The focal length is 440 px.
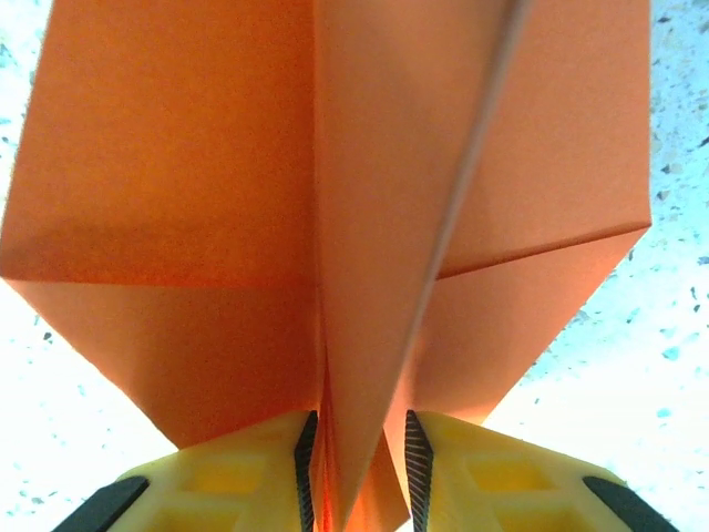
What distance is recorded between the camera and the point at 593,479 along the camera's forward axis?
6.2 centimetres

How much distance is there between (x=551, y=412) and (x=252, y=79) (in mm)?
97

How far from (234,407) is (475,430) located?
0.043 m

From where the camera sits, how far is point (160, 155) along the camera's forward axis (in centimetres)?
6.4

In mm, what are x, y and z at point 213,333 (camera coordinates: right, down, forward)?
(-23, 10, 70)

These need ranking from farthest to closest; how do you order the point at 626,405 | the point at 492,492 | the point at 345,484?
the point at 626,405 → the point at 345,484 → the point at 492,492

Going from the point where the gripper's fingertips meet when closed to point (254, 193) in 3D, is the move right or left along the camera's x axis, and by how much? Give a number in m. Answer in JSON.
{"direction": "left", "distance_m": 0.018}

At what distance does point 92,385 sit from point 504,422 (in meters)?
0.096

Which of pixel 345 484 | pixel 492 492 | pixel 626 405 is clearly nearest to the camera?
pixel 492 492

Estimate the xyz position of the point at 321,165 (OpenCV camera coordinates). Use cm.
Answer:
(-0.6, -1.7, 7.1)

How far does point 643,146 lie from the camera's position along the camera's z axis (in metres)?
0.076

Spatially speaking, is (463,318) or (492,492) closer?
(492,492)

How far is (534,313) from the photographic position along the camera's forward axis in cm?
8.8

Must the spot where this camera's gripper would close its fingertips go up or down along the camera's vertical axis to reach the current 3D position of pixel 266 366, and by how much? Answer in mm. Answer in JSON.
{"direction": "up", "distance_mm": 18}

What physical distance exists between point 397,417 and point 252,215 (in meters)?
0.053

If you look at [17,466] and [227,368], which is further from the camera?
[17,466]

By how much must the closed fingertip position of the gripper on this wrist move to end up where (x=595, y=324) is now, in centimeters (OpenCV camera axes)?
(5.1, -2.3, 0.2)

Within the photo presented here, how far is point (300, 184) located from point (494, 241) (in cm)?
3.7

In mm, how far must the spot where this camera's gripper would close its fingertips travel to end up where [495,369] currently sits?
32

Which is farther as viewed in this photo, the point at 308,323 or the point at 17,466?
the point at 17,466

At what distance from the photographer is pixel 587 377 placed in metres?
0.100

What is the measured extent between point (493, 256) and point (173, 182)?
0.189 feet

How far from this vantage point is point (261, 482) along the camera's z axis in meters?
0.061

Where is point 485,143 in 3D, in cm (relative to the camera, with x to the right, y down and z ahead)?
(2.2, -2.1, 7.3)

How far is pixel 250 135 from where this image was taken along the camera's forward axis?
0.225 feet

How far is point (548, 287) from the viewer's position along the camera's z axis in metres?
0.085

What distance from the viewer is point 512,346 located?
9.1 centimetres
